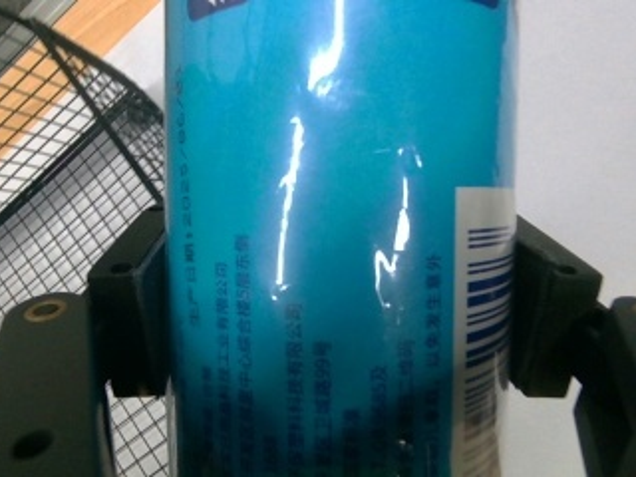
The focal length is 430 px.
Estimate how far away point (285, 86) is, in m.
0.061
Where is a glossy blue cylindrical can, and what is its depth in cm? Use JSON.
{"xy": [340, 215], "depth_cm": 6.2}
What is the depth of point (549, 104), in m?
0.245
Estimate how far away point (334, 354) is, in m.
0.063
